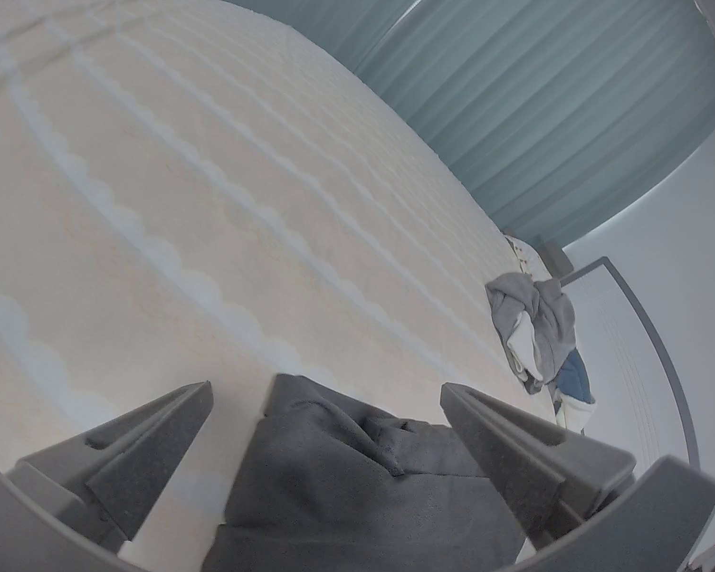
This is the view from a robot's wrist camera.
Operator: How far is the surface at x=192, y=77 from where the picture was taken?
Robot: The depth is 17.6cm.
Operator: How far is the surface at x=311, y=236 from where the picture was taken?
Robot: The depth is 19.2cm.
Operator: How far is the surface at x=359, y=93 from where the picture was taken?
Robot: The depth is 66.5cm.
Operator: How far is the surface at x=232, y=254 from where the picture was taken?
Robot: The depth is 13.6cm.
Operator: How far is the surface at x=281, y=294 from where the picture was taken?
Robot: The depth is 14.9cm.
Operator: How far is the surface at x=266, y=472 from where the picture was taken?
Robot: The depth is 8.7cm.
